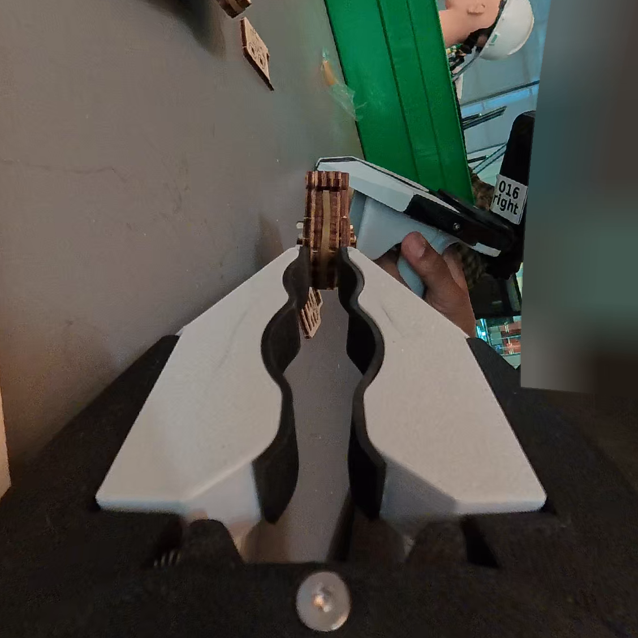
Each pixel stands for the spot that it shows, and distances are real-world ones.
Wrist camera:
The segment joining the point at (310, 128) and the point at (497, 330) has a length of 422 cm.
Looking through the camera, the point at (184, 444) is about 7 cm away.
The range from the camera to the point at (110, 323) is 11 cm.
